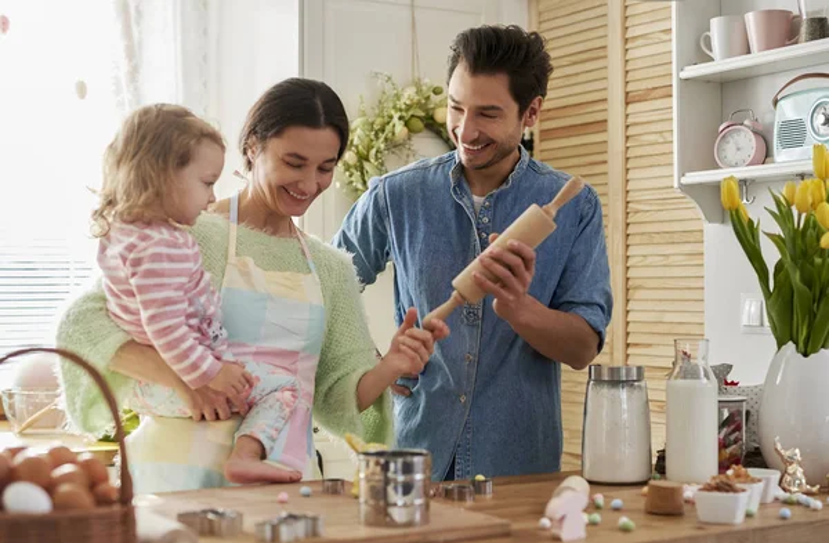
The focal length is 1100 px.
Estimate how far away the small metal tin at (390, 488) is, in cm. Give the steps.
Opposite edges: (394, 449), (394, 527)
Real span across the line of sight ≈ 9.6 cm
Span in pixels = 527 - 449 = 78 px
Distance from the camera = focal length · real span / span in pixels = 1100 · 9.6 / 78 = 135.4 cm
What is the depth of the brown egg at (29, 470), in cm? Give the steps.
Opposite edges: (11, 471), (51, 471)
Real span across the line of sight ≈ 4.3 cm
Span in pixels = 51 - 11 = 40 px
Distance from the camera = focal length · real span / span in pixels = 1100 · 4.3 / 40 = 118.2 cm
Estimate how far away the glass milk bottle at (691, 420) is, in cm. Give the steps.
Opposite edges: (691, 337), (691, 483)
Real span across the line of sight ≈ 24.7 cm
Span in pixels = 483 - 337 = 146 px
Distance from the camera = focal length · real span / span in pixels = 1100 · 24.7 / 146 = 186.1 cm
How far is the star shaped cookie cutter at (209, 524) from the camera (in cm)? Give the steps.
Opposite edges: (178, 520), (242, 520)
Real span across the line of sight ≈ 8.0 cm
Span in pixels = 242 - 178 = 64 px
Distance from the camera = focal length · real span / span in pixels = 1100 · 8.0 / 64 = 137.5 cm
